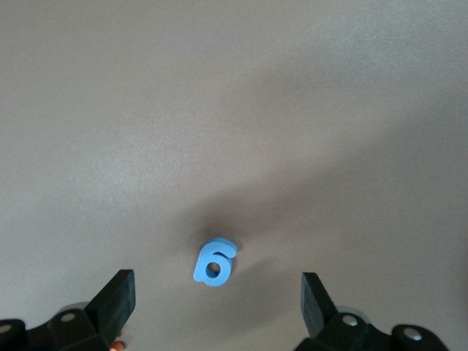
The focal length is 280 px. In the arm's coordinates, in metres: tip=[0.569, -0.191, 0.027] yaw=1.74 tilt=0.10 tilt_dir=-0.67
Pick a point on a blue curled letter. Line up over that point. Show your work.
Blue curled letter: pixel (218, 250)
Spot straight below the gripper: (223, 265)
Offset right in the picture ≈ -0.004 m
Offset up in the picture ≈ 0.011 m
Picture right, in the arm's axes = (cos(yaw), sin(yaw)) = (cos(1.74), sin(1.74)) = (-0.168, 0.986)
Picture up, in the arm's axes = (-sin(yaw), cos(yaw)) = (-0.986, -0.168)
Move = offset right × picture right + offset up × picture up = -0.004 × (-0.168, 0.986) + 0.011 × (-0.986, -0.168) = (-0.010, -0.006) m
Target = tip + move = (0.569, -0.191) + (-0.010, -0.006) = (0.559, -0.197) m
Length of the move = √((-0.010)² + (-0.006)²) = 0.012 m
Lined up before the move (within 0.02 m)? 0.012 < 0.02, so yes
